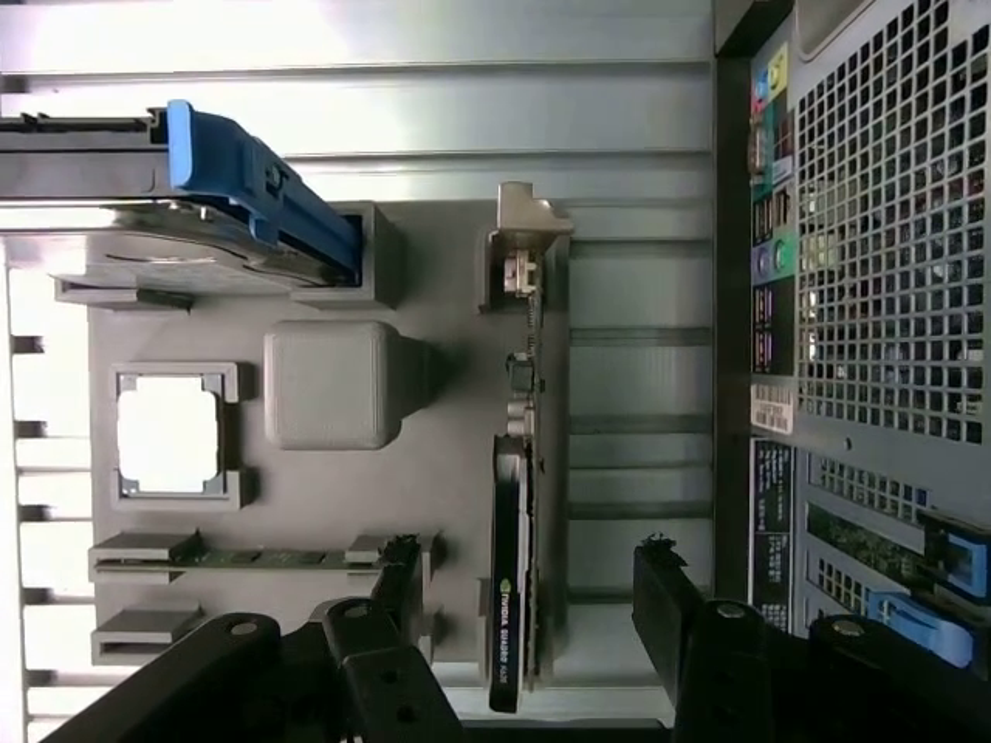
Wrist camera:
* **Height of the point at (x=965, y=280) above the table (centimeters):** 14
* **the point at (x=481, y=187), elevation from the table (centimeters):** 0
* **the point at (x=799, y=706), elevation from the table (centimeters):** 18
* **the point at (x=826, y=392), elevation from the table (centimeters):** 7
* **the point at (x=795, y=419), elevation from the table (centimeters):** 5
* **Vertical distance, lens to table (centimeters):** 28
